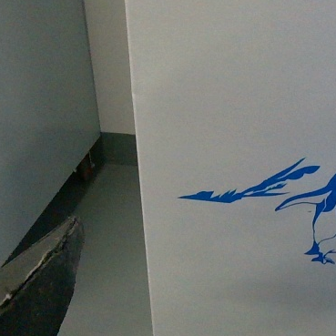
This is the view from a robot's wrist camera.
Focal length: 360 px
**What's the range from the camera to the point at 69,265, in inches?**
The depth is 3.6 inches.

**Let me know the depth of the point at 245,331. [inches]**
Roughly 16.2 inches from the viewpoint.

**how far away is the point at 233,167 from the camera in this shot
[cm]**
Estimated at 29.7 centimeters.

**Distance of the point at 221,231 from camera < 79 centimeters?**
Yes.

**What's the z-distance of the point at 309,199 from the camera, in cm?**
The depth is 29.7 centimeters.

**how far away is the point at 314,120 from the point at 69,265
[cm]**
It comes to 21.9 centimeters.

